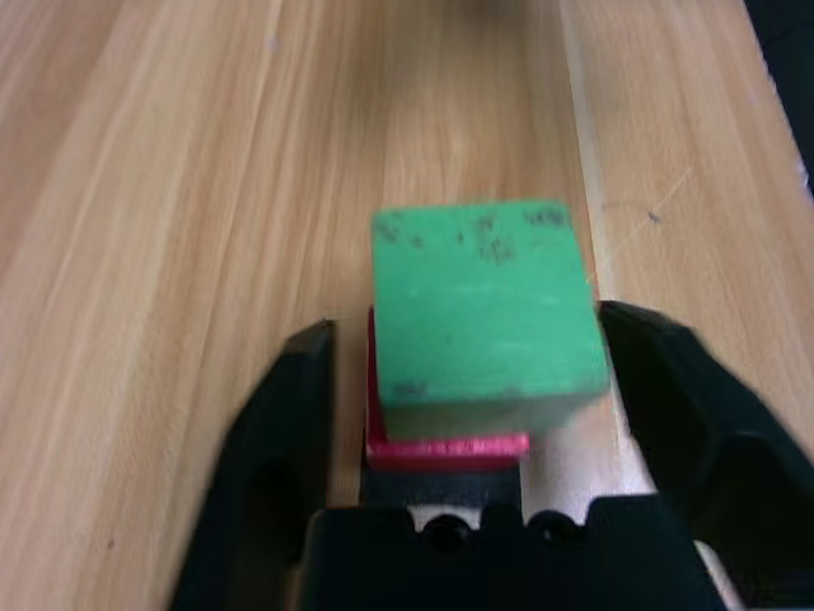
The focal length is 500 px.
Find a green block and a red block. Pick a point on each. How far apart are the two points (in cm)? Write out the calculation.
Green block: pixel (483, 307), depth: about 10.6 cm
Red block: pixel (447, 444), depth: about 12.1 cm
Difference across the image: about 3.4 cm
Depth difference = 12.1 - 10.6 = 1.5 cm
Straight-line distance = sqrt(difference across the image^2 + depth difference^2) = sqrt(3.4^2 + 1.5^2) = 3.7 cm
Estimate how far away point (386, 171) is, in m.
0.201
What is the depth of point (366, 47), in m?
0.225
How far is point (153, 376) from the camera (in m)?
0.164
